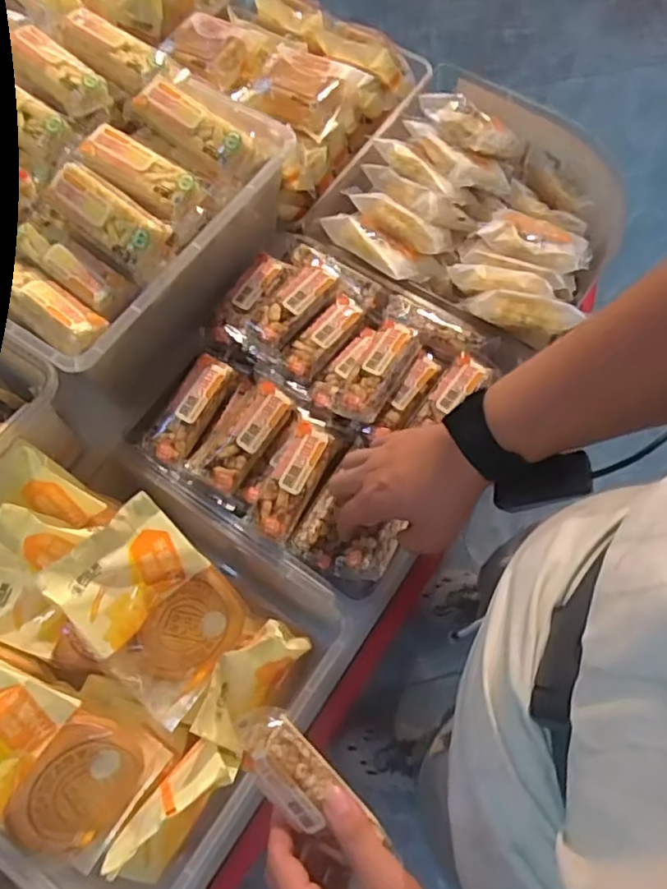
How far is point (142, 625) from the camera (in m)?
0.495
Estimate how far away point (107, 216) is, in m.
0.495
